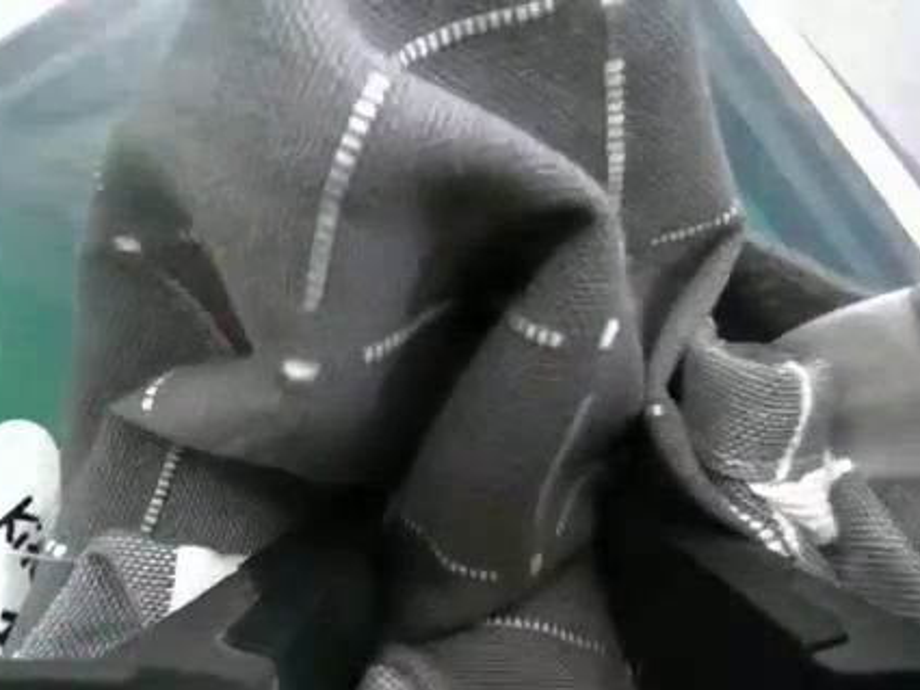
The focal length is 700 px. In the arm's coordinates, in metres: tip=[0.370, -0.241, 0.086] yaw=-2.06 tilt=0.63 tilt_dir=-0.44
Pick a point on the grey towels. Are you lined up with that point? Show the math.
Grey towels: at (440, 325)
Where the gripper would land if lowered vertically: (494, 512)
Error right in the image ≈ -0.008 m
Error up in the image ≈ 0.019 m
Image right, in the arm's axes = (cos(yaw), sin(yaw)) = (cos(-2.06), sin(-2.06)) = (-0.470, -0.883)
Image up, in the arm's axes = (-sin(yaw), cos(yaw)) = (0.883, -0.470)
Move = error right × image right + error up × image up = -0.008 × (-0.470, -0.883) + 0.019 × (0.883, -0.470) = (0.021, -0.002) m
Target = tip + move = (0.370, -0.241) + (0.021, -0.002) = (0.391, -0.243) m
Length of the move = √(0.021² + (-0.002)²) = 0.021 m
Lined up (within 0.02 m)? 0.021 ≥ 0.02, so no
